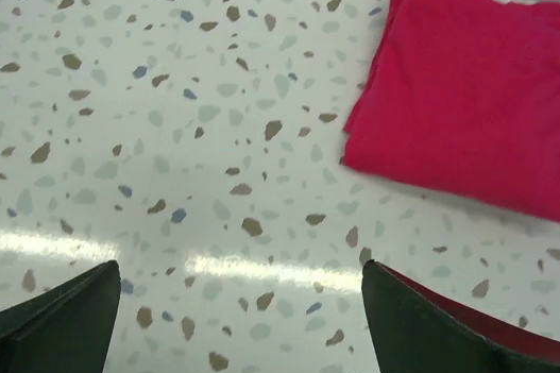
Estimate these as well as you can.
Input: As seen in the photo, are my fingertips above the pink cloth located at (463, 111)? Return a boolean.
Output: False.
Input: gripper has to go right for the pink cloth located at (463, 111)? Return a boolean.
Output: True
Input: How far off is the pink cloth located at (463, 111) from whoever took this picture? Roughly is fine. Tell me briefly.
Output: The pink cloth located at (463, 111) sits about 39cm away.
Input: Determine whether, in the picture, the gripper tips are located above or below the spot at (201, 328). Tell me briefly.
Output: The gripper tips appear above the spot at (201, 328) in the picture.
